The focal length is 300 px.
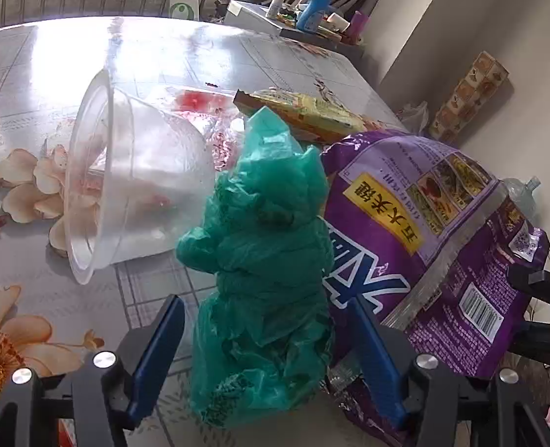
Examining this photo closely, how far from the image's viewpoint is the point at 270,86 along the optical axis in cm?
31.5

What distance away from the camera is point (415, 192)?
0.170 meters

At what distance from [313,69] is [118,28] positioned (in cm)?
28.6

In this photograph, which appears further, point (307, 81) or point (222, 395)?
point (307, 81)

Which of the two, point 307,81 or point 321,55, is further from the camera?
point 321,55

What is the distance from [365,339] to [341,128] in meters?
0.152

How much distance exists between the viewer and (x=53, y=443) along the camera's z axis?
0.046m

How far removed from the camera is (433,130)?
149.8 centimetres

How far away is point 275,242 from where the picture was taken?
96 mm

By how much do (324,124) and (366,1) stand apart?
4.990ft

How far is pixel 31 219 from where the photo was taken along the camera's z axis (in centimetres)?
12.0

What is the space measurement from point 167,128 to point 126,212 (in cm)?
3.7

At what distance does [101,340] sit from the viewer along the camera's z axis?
0.105m

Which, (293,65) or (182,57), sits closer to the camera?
(182,57)

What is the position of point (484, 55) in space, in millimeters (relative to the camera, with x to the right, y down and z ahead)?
(1083, -856, 1081)

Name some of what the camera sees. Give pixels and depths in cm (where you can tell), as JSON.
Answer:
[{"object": "clear plastic tub", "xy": [129, 177]}, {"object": "yellow snack packet", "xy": [306, 116], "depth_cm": 19.9}, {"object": "floral-print table", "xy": [16, 103], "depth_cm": 15.8}, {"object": "big purple snack bag", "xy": [424, 251], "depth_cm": 15.0}, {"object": "crumpled green plastic bag", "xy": [261, 270], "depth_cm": 9.5}]

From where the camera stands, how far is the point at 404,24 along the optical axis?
3.595ft

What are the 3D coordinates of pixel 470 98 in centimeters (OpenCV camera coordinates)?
(103.7, -65.7, 124.5)
